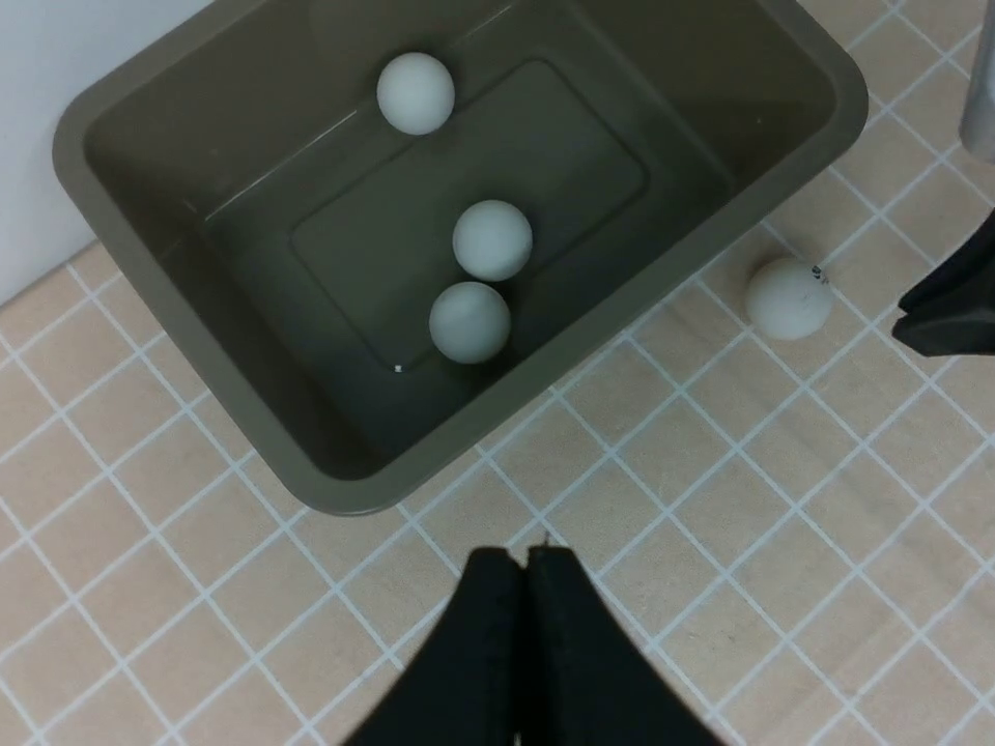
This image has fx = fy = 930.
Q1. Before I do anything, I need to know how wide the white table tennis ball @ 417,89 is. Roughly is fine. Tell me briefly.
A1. Roughly 4 centimetres.

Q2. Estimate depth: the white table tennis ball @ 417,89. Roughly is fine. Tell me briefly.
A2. I'd say 46 centimetres.

